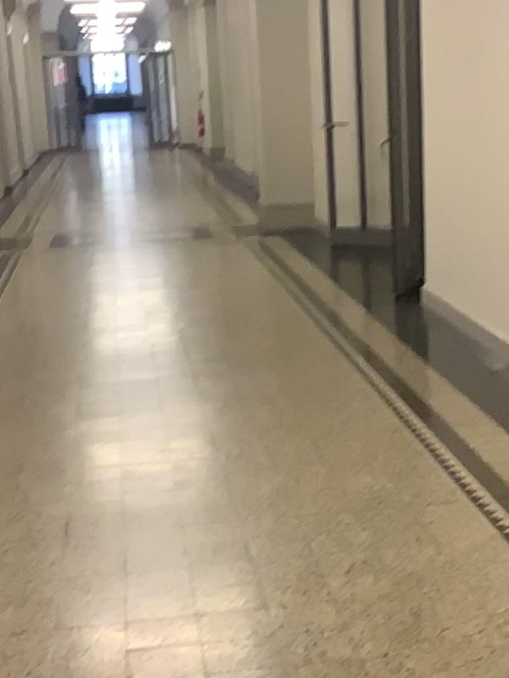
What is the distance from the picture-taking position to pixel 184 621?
373cm

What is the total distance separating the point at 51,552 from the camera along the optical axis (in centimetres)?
431

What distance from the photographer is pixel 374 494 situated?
4.69m

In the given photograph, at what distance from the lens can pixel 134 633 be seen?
3665 millimetres
